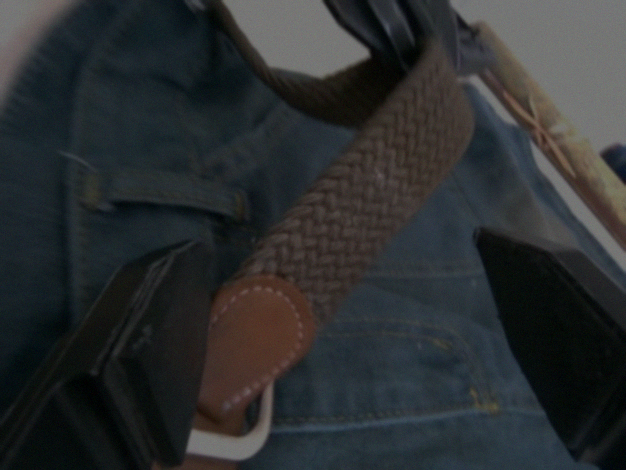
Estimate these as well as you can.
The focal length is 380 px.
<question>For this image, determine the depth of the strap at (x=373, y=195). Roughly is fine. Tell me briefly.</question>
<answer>That's 106 mm.</answer>
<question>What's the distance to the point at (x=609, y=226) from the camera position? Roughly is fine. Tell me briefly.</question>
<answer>Its depth is about 405 mm.</answer>
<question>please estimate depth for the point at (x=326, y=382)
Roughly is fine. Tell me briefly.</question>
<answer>Depth: 129 mm.</answer>
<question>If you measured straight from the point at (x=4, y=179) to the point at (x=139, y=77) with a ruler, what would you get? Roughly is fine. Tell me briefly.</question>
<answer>Close to 71 mm.</answer>
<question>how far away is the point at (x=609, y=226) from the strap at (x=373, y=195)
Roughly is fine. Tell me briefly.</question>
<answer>Around 424 mm.</answer>
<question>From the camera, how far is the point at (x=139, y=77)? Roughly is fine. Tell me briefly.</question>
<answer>157 mm.</answer>
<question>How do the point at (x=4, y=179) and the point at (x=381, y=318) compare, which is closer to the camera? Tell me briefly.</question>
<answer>It looks like the point at (x=4, y=179) is nearer.</answer>
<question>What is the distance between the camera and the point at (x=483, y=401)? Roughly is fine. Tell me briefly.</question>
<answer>About 162 mm from the camera.</answer>
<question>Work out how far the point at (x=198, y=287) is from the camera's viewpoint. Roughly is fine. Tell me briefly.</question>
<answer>Roughly 81 mm from the viewpoint.</answer>
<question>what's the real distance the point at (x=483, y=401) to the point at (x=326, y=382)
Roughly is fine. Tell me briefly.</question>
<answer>roughly 79 mm</answer>
